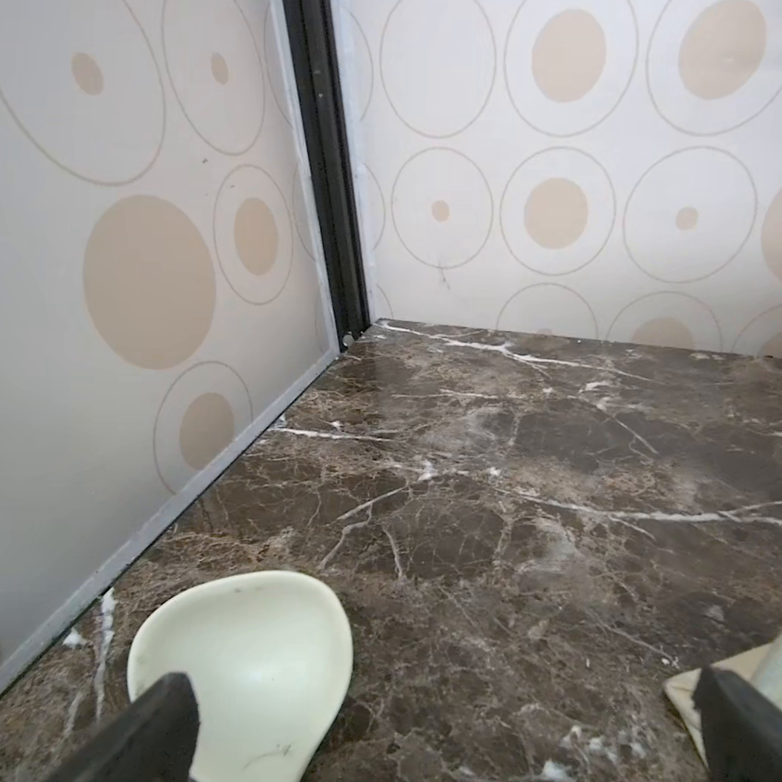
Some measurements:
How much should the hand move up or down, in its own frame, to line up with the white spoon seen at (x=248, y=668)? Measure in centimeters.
Move 8.1 cm down.

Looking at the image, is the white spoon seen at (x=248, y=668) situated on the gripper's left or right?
Left, as far as I can tell.

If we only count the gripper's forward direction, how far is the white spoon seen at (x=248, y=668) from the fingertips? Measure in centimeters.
Close to 6.9 cm.

